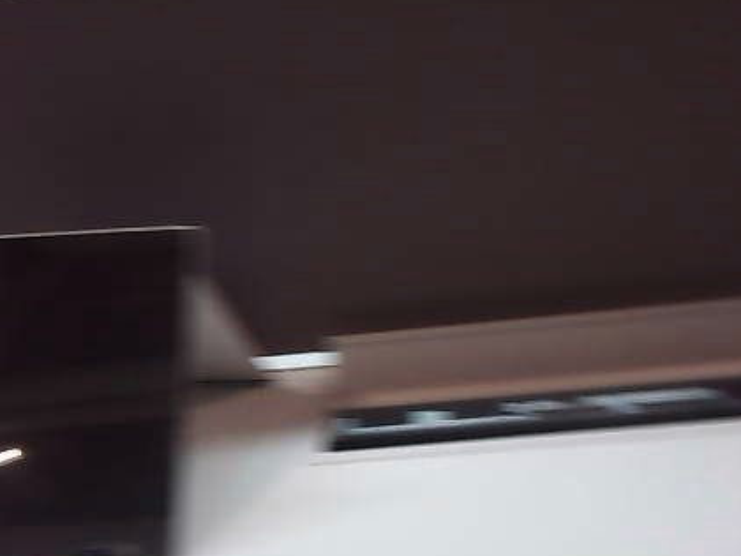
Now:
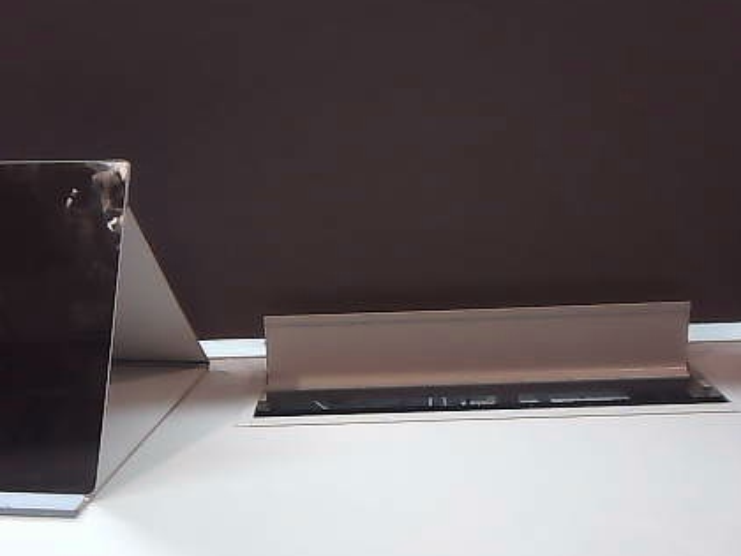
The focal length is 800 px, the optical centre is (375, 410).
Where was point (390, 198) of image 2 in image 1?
[449, 210]
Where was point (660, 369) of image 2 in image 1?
[737, 367]
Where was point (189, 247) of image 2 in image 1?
[249, 271]
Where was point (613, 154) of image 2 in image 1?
[686, 149]
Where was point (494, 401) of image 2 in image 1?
[565, 419]
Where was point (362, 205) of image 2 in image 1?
[420, 219]
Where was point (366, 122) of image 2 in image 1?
[420, 137]
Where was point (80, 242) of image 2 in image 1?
[147, 312]
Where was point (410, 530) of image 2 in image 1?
out of view
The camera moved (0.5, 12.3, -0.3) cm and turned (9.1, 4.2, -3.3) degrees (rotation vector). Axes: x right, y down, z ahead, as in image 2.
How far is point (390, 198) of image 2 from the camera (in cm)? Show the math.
Match in image 1: (449, 210)
Lens distortion: small
Corrected for the turn = (449, 210) rotated by (-9.1, -4.2, 3.3) degrees = (396, 344)
Disparity in y = 344 - 198 = 146 px
Pixels from centre = 344 - 410 = -66 px
Depth = (focal length * move down - pixels from centre * move ahead) / disparity = (800 * 12.3 - (-66) * (-0.3)) / 146 = (9840 - 19.8) / 146 = 9820.2 / 146 = 67.3 cm
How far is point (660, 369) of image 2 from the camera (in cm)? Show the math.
Match in image 1: (737, 367)
Lens distortion: small
Corrected for the turn = (737, 367) rotated by (-9.1, -4.2, 3.3) degrees = (669, 513)
Disparity in y = 513 - 369 = 144 px
Pixels from centre = 513 - 410 = 103 px
Depth = (focal length * move down - pixels from centre * move ahead) / disparity = (800 * 12.3 - 103 * (-0.3)) / 144 = (9840 - (-30.9)) / 144 = 9870.9 / 144 = 68.5 cm
